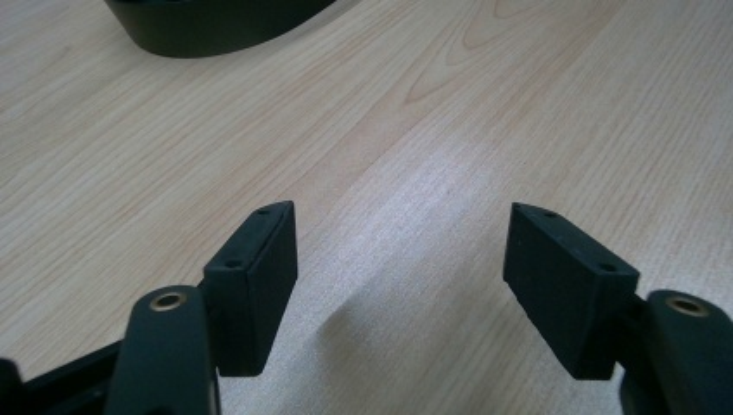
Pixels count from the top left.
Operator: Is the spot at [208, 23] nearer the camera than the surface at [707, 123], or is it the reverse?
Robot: the surface at [707, 123]
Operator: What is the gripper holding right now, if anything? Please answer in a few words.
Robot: Nothing, it's open and empty
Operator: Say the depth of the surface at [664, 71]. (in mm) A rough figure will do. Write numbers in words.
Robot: one hundred fifty-four millimetres
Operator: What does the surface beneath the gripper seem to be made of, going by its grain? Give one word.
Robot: Wood
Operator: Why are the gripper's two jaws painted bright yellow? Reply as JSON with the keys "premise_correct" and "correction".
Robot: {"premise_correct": false, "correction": "The gripper's two jaws are black, not bright yellow."}
